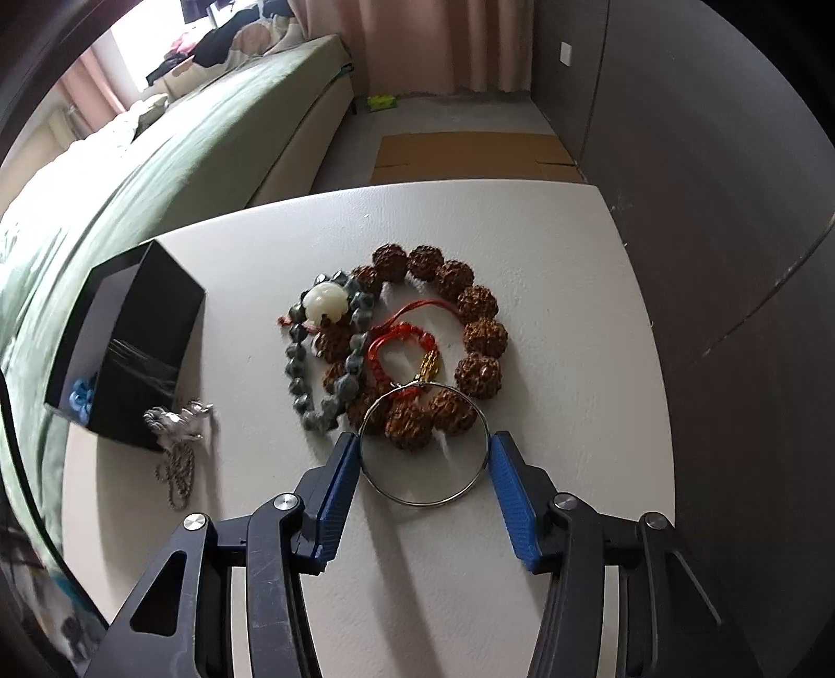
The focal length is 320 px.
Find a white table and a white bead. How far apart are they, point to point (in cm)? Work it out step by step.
White table: pixel (574, 417), depth: about 12.2 cm
White bead: pixel (326, 305), depth: about 12.4 cm
Difference across the image: about 11.1 cm
Depth difference = 12.4 - 12.2 = 0.2 cm
Total distance = sqrt(difference across the image^2 + depth difference^2) = sqrt(11.1^2 + 0.2^2) = 11.1 cm
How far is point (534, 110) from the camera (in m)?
1.023
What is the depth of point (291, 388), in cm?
13.8
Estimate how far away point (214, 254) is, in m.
0.195
